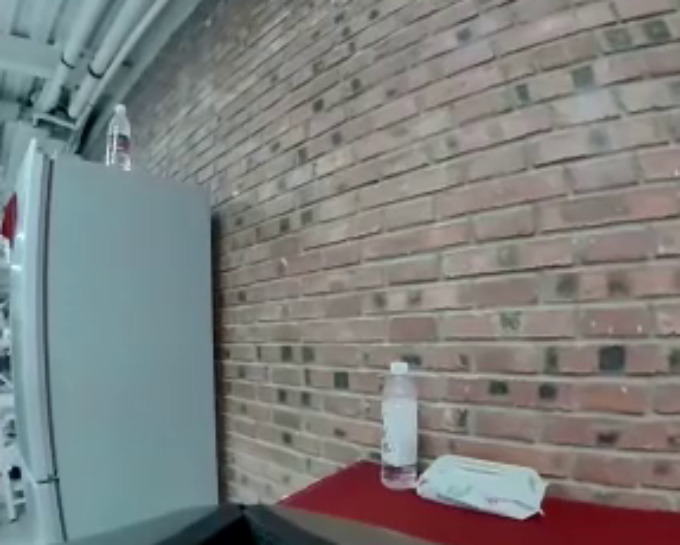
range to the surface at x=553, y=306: 23.3 inches
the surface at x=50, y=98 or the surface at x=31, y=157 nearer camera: the surface at x=31, y=157
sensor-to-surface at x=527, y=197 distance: 25.0 inches
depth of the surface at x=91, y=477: 25.6 inches
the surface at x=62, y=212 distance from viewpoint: 27.7 inches
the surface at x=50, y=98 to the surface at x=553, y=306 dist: 100.1 inches
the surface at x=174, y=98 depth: 56.8 inches
